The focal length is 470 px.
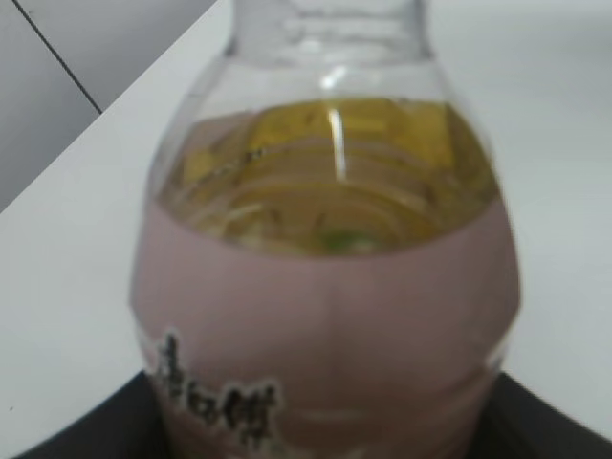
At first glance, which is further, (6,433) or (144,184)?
(144,184)

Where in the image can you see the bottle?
(326, 316)

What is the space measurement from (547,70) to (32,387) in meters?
0.44

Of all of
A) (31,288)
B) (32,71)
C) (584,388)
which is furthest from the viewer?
(32,71)

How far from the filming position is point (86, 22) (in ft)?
1.68

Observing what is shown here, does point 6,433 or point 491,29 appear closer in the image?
point 6,433

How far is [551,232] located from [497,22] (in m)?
0.23

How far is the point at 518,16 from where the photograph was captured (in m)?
0.43

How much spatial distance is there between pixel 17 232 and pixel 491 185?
38.8cm

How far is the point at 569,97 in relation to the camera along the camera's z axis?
1.177 ft

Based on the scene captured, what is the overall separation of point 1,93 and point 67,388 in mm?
330

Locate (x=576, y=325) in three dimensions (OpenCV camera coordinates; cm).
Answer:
(14.6, 5.9, 25.9)

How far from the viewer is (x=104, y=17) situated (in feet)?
1.72

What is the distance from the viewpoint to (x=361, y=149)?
395 millimetres

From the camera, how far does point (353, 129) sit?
1.334ft

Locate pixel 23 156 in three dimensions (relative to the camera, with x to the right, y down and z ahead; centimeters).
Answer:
(-31.1, -6.6, 51.8)

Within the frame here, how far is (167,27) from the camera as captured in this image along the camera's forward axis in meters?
0.58

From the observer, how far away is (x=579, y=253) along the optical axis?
0.928ft
